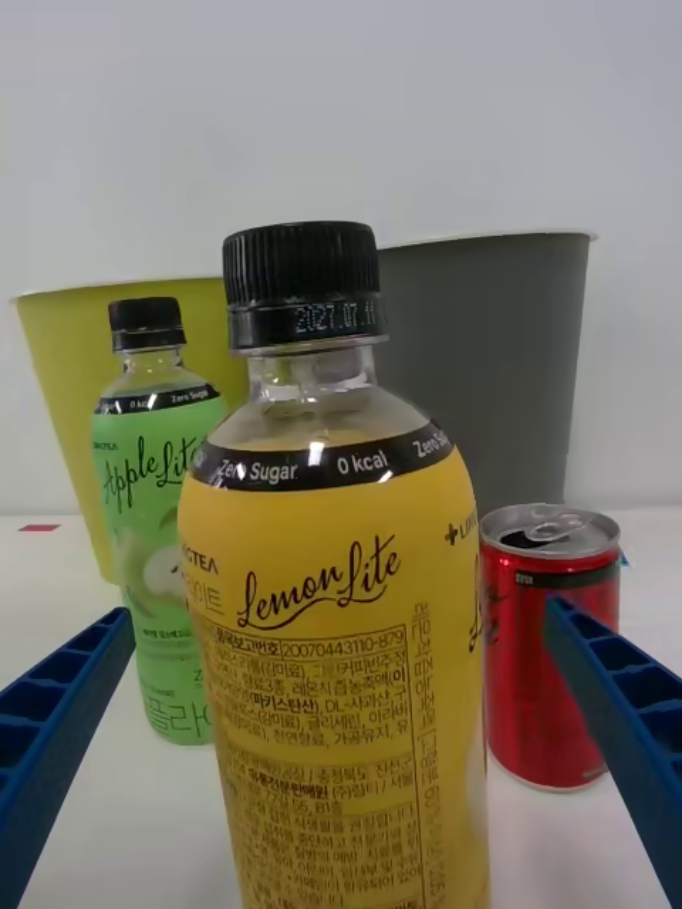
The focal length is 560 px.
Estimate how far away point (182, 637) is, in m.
0.247
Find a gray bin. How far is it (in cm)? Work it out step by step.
Location: (496, 345)
Endpoints: (474, 483), (484, 237)
Span in the image = √((484 − 474)² + (483 − 237)²) = 246 px
True span ≈ 14.5 cm
Depth = focal length × true span ÷ span in the image = 560 × 14.5 ÷ 246 = 33.0 cm
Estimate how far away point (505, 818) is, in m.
0.212
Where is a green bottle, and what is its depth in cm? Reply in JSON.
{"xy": [145, 433], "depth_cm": 23.0}
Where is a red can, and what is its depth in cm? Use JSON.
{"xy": [532, 720], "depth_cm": 21.5}
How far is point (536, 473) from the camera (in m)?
0.367
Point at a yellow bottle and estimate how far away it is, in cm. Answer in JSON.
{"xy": [330, 563], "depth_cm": 9.1}
